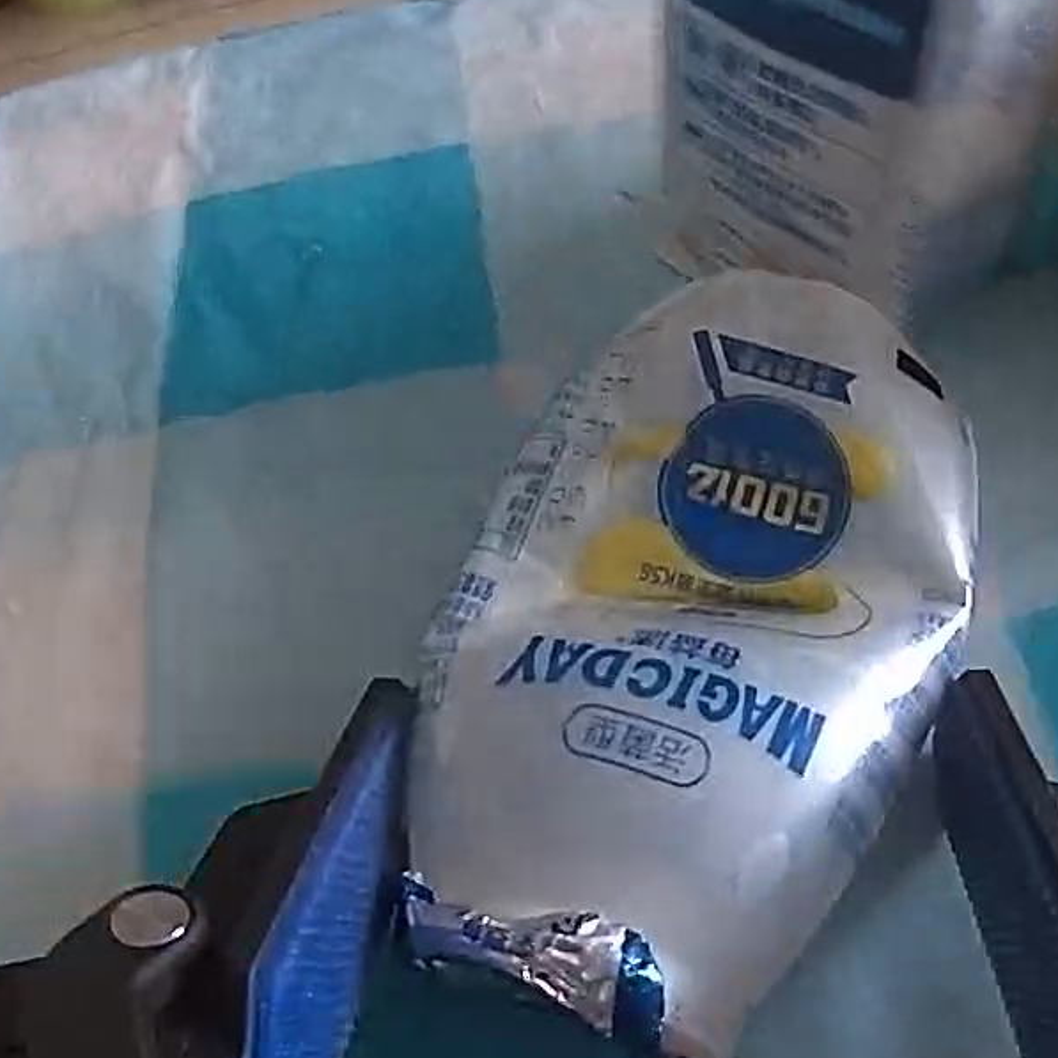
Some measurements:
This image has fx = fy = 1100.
Does the width of the white pouch @ 706,622 exceed 43 mm? Return a boolean.
true
